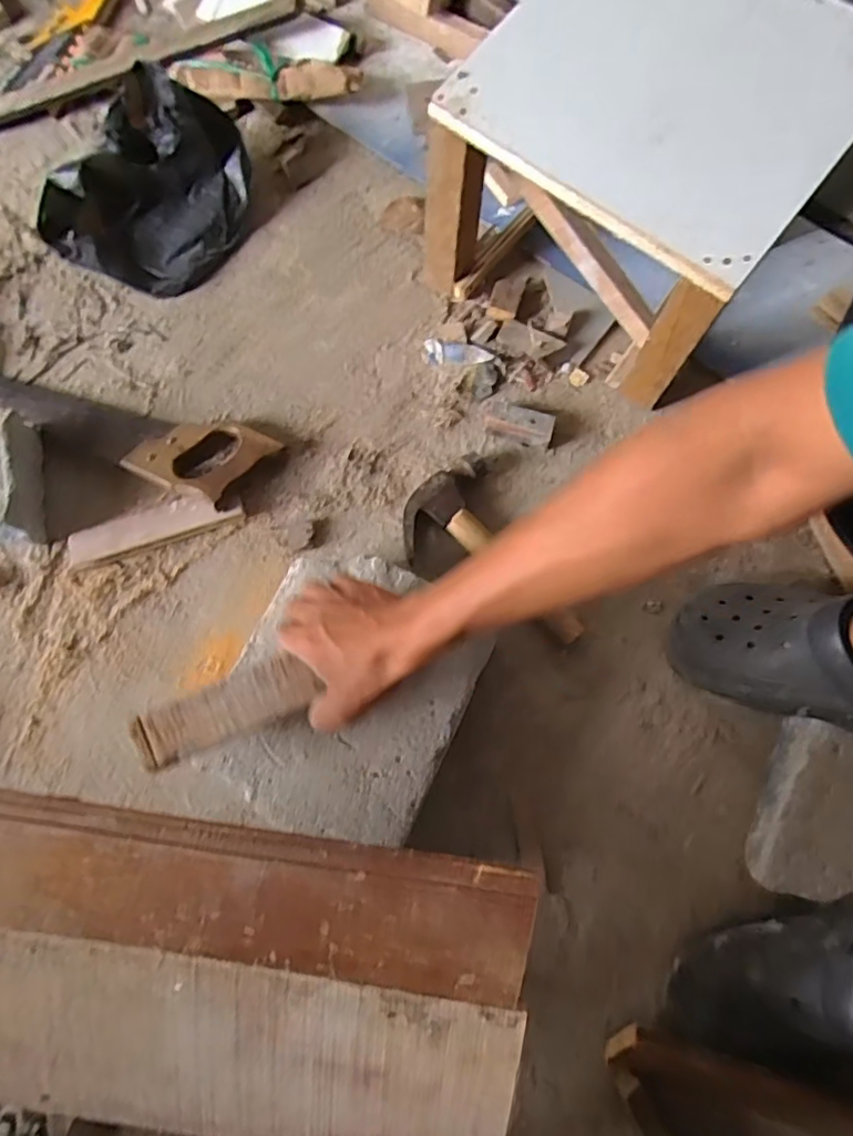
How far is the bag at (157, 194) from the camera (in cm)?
69.2
